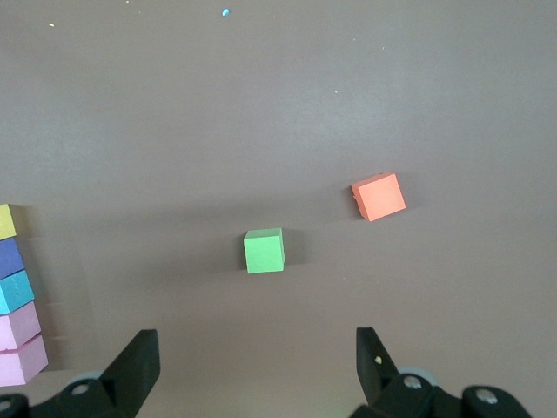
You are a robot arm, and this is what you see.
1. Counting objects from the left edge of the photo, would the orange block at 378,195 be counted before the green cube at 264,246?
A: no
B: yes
A
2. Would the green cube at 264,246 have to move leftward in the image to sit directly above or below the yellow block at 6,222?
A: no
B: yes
B
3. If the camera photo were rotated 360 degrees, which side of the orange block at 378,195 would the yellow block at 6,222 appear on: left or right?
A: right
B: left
B
